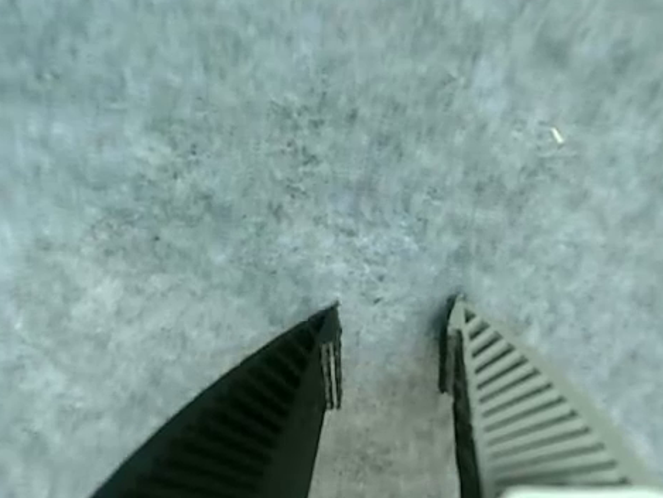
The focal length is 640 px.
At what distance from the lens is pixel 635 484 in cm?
7.7

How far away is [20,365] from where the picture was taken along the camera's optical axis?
5.28 inches

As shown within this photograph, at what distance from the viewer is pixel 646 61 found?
0.093 metres

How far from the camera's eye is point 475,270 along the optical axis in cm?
11.3

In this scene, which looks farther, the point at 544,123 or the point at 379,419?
the point at 379,419

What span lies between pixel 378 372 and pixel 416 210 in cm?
3.6

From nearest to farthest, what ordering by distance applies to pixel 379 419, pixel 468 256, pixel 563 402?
pixel 563 402 → pixel 468 256 → pixel 379 419

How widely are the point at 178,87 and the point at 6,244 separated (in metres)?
0.046

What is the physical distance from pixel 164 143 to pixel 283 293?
0.111ft

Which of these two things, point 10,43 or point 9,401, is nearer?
point 10,43

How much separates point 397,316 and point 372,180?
0.028 meters

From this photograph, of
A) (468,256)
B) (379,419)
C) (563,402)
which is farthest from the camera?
(379,419)

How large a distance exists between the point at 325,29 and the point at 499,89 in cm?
2.8

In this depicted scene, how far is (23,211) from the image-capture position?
0.379 feet

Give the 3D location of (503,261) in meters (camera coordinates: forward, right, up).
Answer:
(0.112, 0.031, -0.002)

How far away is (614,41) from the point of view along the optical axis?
0.092m

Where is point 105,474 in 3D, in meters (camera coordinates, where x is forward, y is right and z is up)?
(0.149, -0.050, -0.050)

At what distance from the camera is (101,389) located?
13.5 cm

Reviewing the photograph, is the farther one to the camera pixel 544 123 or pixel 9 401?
pixel 9 401

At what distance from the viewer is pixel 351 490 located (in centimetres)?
14.4

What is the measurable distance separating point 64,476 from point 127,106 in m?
0.090

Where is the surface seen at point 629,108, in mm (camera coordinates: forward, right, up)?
(96, 46, 22)

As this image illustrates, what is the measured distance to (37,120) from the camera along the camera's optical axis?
107 millimetres
